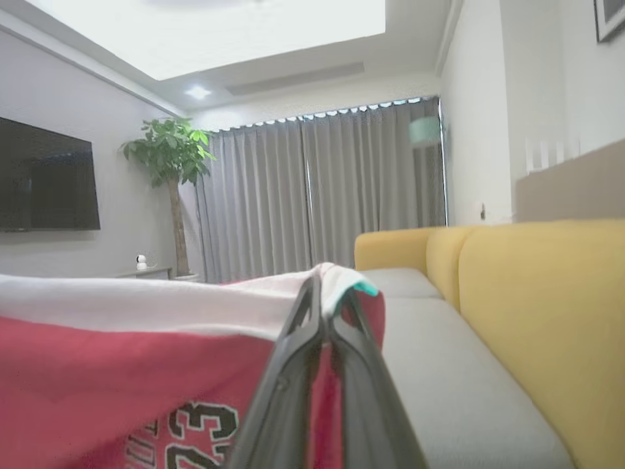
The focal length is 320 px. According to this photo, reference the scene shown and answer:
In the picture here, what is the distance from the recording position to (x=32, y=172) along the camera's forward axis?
2.199m

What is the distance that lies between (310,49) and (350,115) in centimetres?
87.0

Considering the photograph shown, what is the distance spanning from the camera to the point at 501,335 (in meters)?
0.835

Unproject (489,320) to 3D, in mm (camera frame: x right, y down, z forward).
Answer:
(554, 268, 963)

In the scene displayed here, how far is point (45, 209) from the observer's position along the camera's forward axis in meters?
2.241

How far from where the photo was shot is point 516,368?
725 millimetres

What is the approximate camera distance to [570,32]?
145.2 cm

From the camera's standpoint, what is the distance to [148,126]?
328.7 centimetres

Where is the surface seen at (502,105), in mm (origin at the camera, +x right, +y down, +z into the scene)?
(969, -658, 1635)

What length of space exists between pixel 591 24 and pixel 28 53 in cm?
341.0

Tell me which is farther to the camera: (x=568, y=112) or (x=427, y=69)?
(x=427, y=69)

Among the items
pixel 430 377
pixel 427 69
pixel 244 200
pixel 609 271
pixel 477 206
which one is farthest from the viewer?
pixel 244 200

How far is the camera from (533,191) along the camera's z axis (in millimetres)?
1365

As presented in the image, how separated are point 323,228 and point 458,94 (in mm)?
1886

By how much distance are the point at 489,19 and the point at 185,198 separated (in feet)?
11.077

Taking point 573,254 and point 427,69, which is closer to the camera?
point 573,254

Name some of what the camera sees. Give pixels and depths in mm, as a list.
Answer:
- yellow backrest (590, 313): 459 mm

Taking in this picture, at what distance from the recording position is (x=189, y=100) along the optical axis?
157.37 inches
